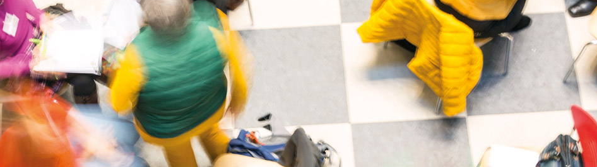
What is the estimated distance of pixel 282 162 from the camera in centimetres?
335

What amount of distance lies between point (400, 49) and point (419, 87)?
0.85 ft

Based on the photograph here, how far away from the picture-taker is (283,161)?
3.34m

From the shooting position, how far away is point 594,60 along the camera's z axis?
4101 mm

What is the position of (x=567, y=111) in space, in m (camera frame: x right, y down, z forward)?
(1.44, 0.15, 3.97)

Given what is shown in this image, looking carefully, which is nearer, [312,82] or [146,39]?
[146,39]

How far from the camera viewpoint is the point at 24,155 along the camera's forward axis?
2.83 m

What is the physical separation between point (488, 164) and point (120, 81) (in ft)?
5.60

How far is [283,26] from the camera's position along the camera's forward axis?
4.22 metres

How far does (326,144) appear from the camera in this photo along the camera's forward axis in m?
3.83

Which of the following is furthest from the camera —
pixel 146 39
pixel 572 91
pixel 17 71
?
pixel 572 91

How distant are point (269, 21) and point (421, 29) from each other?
3.25ft

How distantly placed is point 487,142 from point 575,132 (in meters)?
0.44

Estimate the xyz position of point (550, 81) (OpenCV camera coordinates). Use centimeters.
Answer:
(137, -1, 404)

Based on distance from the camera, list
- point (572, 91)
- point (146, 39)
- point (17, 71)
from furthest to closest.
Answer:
point (572, 91) → point (17, 71) → point (146, 39)

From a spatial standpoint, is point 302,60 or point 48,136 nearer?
point 48,136

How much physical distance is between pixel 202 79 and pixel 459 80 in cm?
143

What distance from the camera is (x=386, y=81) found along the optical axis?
13.3ft

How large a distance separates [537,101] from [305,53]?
1.29 m

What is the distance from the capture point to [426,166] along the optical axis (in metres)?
3.83

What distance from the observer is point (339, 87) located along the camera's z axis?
403cm

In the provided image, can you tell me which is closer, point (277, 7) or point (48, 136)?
point (48, 136)

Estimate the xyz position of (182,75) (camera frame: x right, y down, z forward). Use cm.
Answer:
(-42, -3, 265)
